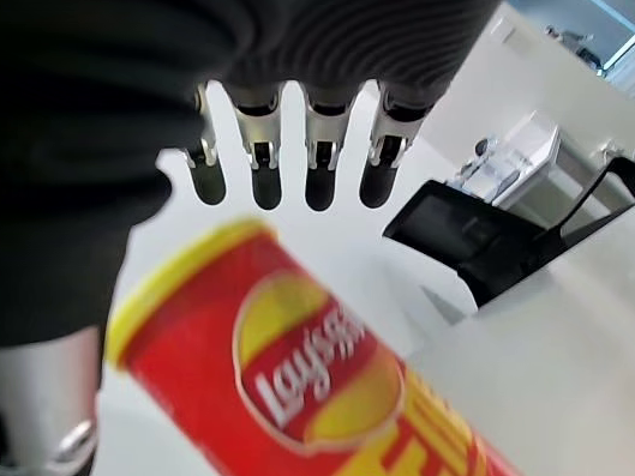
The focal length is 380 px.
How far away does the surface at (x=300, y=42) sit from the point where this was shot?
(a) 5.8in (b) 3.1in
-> b
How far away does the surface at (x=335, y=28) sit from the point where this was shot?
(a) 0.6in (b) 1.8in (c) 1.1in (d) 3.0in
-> d
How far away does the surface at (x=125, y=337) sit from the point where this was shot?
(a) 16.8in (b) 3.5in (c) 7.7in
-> b
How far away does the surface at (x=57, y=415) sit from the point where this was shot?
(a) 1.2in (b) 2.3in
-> b
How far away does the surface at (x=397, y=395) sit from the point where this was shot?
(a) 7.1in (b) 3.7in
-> b
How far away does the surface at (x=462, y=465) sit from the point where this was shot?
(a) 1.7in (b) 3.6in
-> b
